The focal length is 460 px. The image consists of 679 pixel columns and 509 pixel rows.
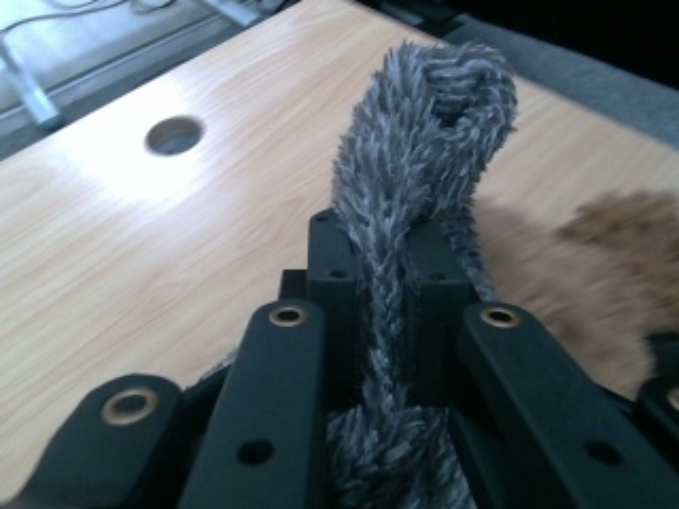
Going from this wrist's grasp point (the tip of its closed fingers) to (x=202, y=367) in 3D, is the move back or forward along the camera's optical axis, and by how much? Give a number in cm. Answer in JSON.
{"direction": "forward", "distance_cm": 15.7}

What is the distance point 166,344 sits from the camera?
0.275 meters

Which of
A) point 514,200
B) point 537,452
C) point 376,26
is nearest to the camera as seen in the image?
point 537,452

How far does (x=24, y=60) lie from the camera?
1607mm

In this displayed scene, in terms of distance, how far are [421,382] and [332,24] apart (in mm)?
464

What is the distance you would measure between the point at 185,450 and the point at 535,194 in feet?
1.029

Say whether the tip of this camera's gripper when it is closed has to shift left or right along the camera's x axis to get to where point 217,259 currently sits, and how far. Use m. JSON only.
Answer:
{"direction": "left", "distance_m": 0.086}

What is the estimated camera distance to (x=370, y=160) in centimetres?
11.0

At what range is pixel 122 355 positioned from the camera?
27.3cm

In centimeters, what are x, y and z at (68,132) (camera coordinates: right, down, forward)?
(-23.4, -10.6, 39.7)

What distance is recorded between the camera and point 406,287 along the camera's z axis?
3.65 inches

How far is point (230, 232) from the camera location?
322 mm

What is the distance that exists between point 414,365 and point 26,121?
170.8 centimetres

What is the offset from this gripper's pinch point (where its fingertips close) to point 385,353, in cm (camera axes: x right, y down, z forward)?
(0.4, 2.4, -1.7)

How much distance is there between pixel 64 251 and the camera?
1.055ft

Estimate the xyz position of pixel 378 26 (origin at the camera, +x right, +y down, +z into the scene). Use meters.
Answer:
(0.040, -0.230, 0.463)

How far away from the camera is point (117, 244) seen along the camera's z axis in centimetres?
32.2

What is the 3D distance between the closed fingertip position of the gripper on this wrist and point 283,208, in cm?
23.0

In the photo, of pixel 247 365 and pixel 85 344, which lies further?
pixel 85 344

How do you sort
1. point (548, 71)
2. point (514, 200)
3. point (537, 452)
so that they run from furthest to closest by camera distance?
point (548, 71) > point (514, 200) > point (537, 452)

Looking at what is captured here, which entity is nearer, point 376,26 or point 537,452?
point 537,452

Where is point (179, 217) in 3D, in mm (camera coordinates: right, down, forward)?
(-116, -27, 333)

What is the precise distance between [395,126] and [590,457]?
8.5 cm

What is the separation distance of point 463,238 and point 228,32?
1.732m

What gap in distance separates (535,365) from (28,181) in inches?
16.26

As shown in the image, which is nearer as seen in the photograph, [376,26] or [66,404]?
[66,404]

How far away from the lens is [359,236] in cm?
10.0
